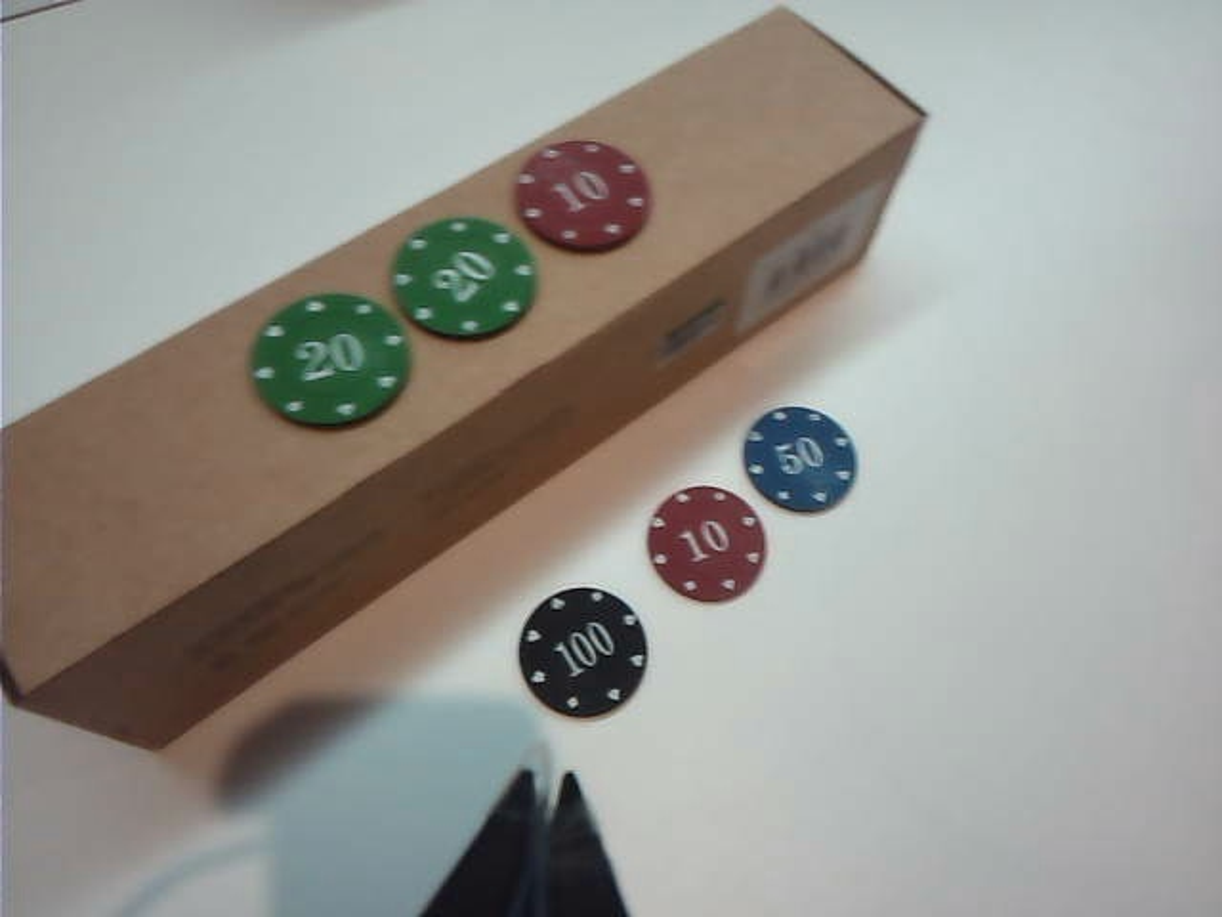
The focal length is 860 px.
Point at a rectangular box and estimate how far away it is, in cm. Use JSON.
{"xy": [193, 497], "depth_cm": 20.3}
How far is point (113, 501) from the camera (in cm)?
20.1
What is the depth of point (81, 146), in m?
0.327
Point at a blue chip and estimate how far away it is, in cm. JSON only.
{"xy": [800, 461], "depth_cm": 29.1}
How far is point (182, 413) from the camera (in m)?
0.211
